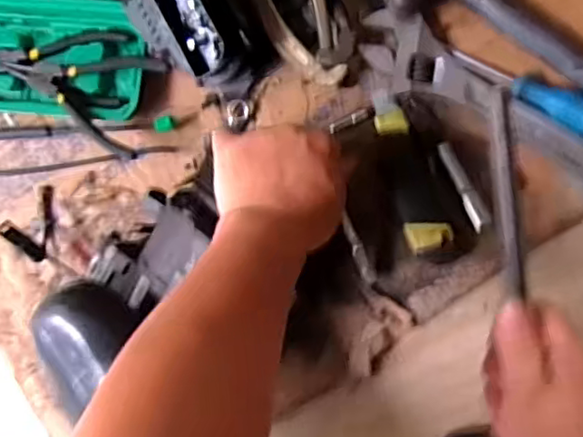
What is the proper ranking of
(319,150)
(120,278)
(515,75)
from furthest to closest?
1. (515,75)
2. (120,278)
3. (319,150)

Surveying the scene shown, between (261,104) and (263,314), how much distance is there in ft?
0.97

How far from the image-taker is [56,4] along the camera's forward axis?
0.59 m

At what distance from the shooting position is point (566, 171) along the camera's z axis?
555 mm

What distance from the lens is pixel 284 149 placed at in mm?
428

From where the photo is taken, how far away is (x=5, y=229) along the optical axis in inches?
21.63

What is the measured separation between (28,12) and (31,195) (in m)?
0.18

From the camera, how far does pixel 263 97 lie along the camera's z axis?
0.59 meters

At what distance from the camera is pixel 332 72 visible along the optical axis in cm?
55.9

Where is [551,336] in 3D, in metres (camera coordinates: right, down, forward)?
(0.146, 0.067, 0.374)

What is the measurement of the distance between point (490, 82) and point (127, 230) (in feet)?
1.18

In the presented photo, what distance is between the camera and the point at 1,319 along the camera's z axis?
24.14 inches

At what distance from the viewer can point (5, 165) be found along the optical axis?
0.62m

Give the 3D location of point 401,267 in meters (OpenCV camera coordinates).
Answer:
(0.095, 0.043, 0.578)

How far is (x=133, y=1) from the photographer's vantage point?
0.55 m

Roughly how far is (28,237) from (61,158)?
8.5cm

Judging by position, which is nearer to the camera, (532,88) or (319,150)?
(319,150)

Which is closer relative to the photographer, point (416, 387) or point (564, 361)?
point (564, 361)

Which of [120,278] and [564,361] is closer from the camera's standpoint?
[564,361]

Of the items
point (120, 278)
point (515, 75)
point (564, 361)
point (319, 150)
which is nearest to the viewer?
point (564, 361)

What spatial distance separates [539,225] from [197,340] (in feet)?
1.24

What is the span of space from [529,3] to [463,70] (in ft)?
0.28

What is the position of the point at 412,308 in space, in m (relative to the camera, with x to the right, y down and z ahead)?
(0.105, 0.080, 0.576)
